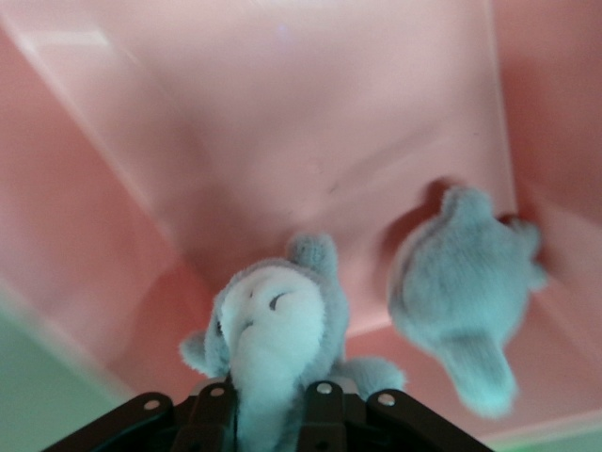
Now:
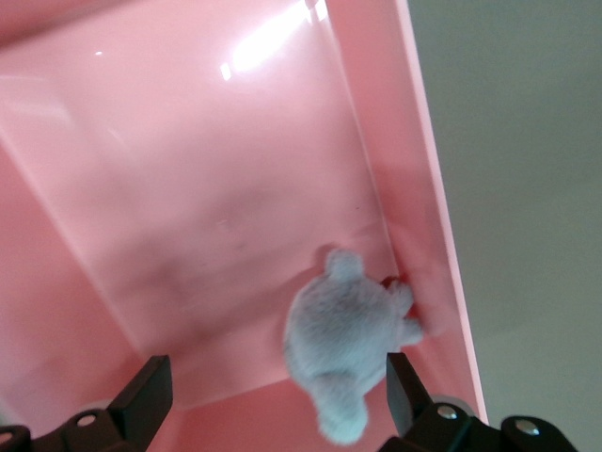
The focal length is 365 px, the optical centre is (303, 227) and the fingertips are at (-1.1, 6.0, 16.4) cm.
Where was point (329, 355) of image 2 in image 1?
[464, 314]
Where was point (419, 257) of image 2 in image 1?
[570, 190]
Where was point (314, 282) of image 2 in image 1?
[430, 227]
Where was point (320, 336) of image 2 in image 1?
[452, 293]
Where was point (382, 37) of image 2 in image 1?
out of view
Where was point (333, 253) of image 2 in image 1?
[453, 192]
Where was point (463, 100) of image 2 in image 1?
out of view
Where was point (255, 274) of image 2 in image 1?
[350, 219]
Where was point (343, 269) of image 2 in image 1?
[469, 212]
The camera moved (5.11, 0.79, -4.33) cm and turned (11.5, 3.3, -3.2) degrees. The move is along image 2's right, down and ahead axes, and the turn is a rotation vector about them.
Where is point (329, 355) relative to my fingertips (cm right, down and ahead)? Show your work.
Match in image 1: (464, 314)
Lens distortion: small
With the camera's turn undone = (464, 314) rotated by (-11.5, -3.3, 3.2) degrees = (443, 402)
Shift in x = 443 - 329 = 114 px
Pixels from centre = 443 - 303 = 140 px
Depth = (focal length × move right - pixels from centre × move ahead) / shift = (365 × 5.11 - 140 × (-4.33)) / 114 = (1865.15 - (-606.2)) / 114 = 2471.35 / 114 = 21.7 cm
Right of the camera = (x - centre x) × depth / focal length = (329 - 303) × 21.7 / 365 = 1.5 cm
Down from the camera = (y - centre y) × depth / focal length = (355 - 227) × 21.7 / 365 = 7.6 cm
From the fingertips = (right, down, depth) - fingertips = (1.5, 7.6, 21.7) - (-1.1, 6.0, 16.4) = (2.6, 1.6, 5.3) cm
Would closing now pinch that exact spot? no
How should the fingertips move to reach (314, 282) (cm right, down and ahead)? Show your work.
Match in image 1: (430, 227)
Lens distortion: small
With the camera's turn undone = (430, 227) rotated by (-11.5, -3.3, 3.2) degrees = (407, 307)
Shift in x = 407 - 314 = 93 px
Pixels from centre = 407 - 303 = 104 px
Depth = (focal length × move right - pixels from centre × move ahead) / shift = (365 × 5.11 - 104 × (-4.33)) / 93 = (1865.15 - (-450.32)) / 93 = 2315.47 / 93 = 24.9 cm
Right of the camera = (x - centre x) × depth / focal length = (314 - 303) × 24.9 / 365 = 0.8 cm
Down from the camera = (y - centre y) × depth / focal length = (282 - 227) × 24.9 / 365 = 3.8 cm
From the fingertips = (right, down, depth) - fingertips = (0.8, 3.8, 24.9) - (-1.1, 6.0, 16.4) = (1.9, -2.2, 8.5) cm
Would closing now pinch that exact spot? no
